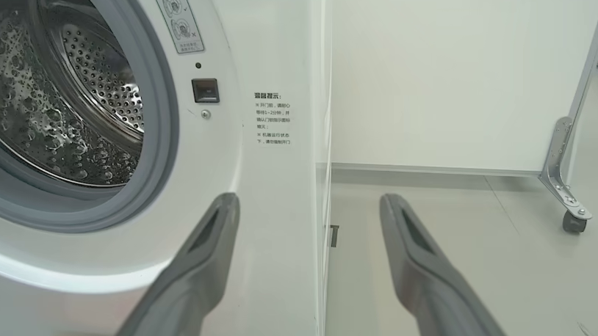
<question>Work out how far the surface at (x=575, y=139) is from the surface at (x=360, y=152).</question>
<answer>56.6 cm.</answer>
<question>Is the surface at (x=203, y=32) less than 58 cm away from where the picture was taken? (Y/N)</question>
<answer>Y.</answer>
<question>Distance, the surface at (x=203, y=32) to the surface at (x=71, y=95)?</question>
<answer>57.6 cm.</answer>
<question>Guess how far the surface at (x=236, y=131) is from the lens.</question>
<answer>32.9 cm.</answer>
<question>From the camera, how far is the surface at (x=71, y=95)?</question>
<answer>73.2 cm.</answer>
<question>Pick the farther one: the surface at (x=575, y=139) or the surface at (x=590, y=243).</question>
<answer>The surface at (x=575, y=139).</answer>
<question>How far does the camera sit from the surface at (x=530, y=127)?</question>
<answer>93.4 cm.</answer>
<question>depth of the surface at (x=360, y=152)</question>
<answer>101.2 cm.</answer>
